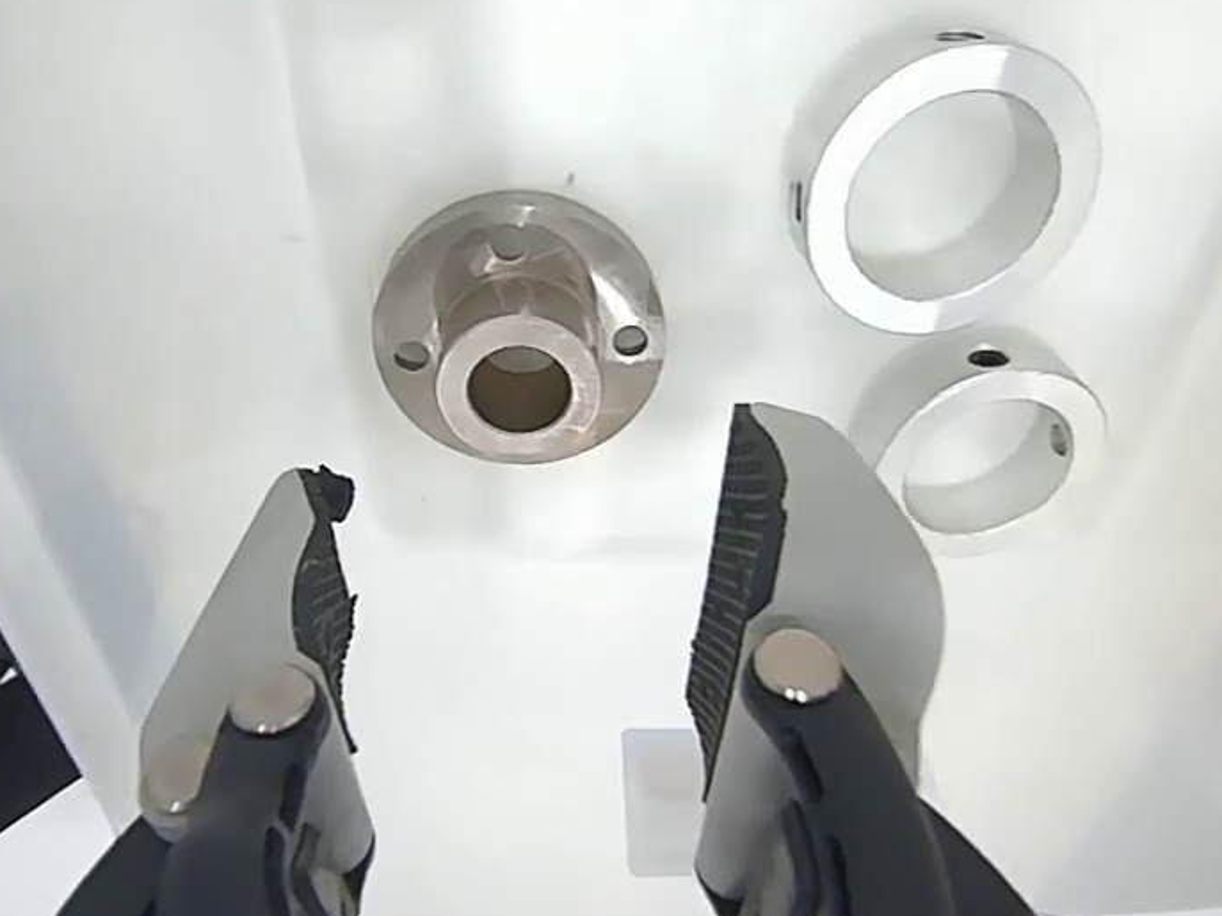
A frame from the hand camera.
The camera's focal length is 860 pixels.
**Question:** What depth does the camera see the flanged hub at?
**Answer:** 14.9 cm

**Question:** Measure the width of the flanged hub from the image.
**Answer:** 5.5 cm

